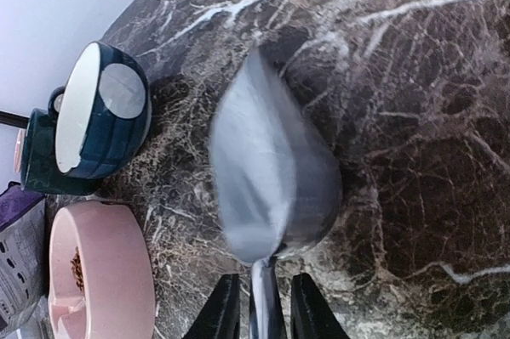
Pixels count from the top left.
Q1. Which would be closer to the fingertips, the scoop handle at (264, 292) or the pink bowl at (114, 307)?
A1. The scoop handle.

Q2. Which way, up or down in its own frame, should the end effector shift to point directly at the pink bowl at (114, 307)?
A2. Down.

